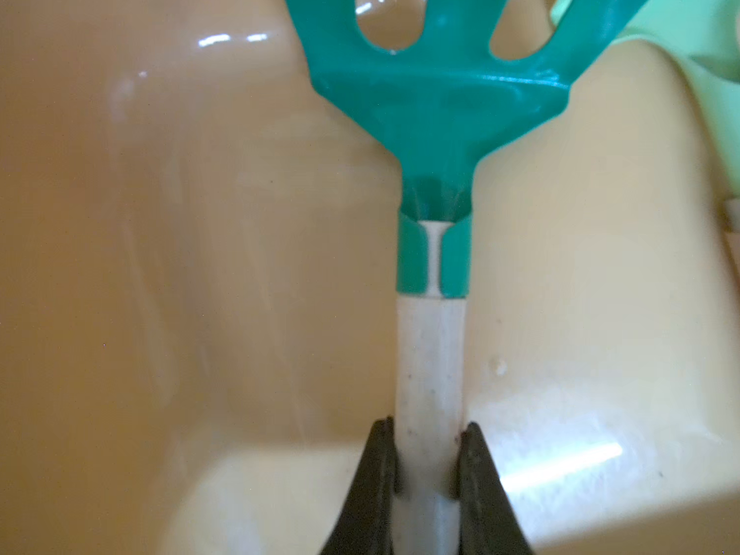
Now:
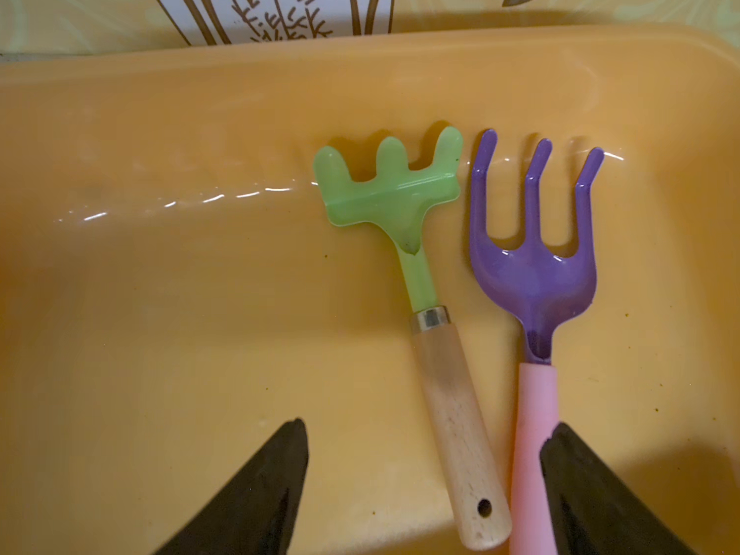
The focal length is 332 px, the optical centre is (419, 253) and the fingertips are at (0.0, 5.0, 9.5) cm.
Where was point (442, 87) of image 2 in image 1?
out of view
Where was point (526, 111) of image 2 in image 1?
out of view
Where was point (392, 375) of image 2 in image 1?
[688, 288]
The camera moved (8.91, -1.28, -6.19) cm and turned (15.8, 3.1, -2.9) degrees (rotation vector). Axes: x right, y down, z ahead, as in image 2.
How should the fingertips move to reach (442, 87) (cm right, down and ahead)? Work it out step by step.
Match in image 1: out of view, so can't triangulate
Depth by eye ≈ 14.5 cm
Right of the camera ≈ 1.0 cm
Down from the camera ≈ -6.8 cm
From the fingertips = (right, down, depth) − fingertips = (1.0, -6.8, 14.5) − (0.0, 5.0, 9.5) = (1.0, -11.8, 5.0) cm
Between the fingers? no
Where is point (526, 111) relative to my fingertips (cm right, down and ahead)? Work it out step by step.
Match in image 1: out of view, so can't triangulate
Depth by eye ≈ 16.7 cm
Right of the camera ≈ 5.4 cm
Down from the camera ≈ -6.7 cm
From the fingertips = (right, down, depth) − fingertips = (5.4, -6.7, 16.7) − (0.0, 5.0, 9.5) = (5.4, -11.7, 7.2) cm
Between the fingers? no
